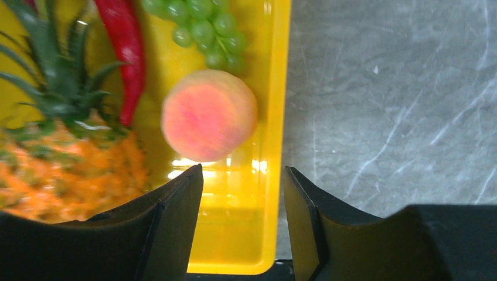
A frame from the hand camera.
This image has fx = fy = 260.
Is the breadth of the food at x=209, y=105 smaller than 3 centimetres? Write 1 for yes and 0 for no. 0
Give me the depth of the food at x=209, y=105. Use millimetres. 180
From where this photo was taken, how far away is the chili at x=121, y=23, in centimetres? 21
